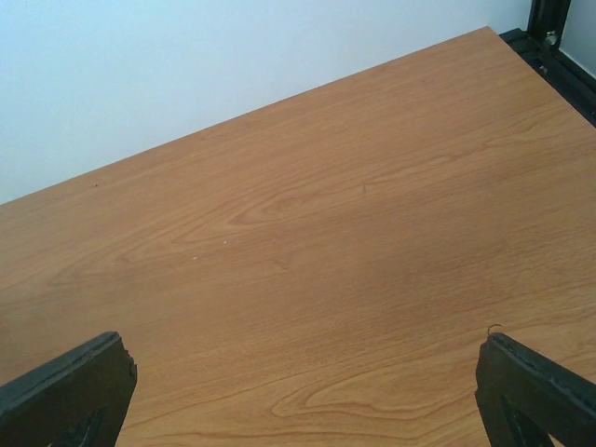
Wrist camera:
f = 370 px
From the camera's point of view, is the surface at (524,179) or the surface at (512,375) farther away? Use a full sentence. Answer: Comparing the surface at (512,375) with the surface at (524,179), the object at greater depth is the surface at (524,179).
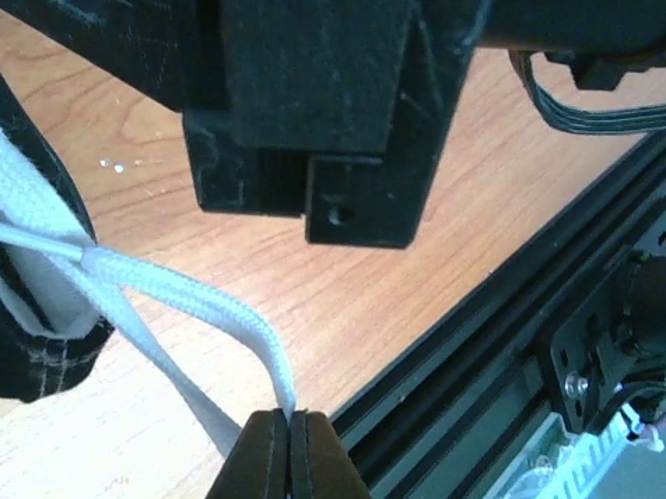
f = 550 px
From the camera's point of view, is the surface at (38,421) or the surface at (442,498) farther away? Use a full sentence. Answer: Comparing the surface at (442,498) with the surface at (38,421), the object at greater depth is the surface at (442,498).
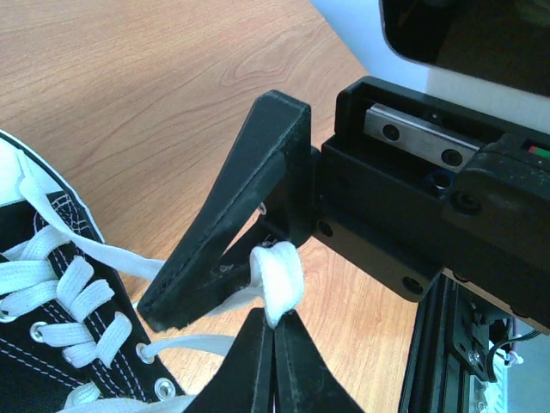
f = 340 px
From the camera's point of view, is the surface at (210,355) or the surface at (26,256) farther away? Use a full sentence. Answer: Comparing the surface at (26,256) with the surface at (210,355), the object at greater depth is the surface at (210,355).
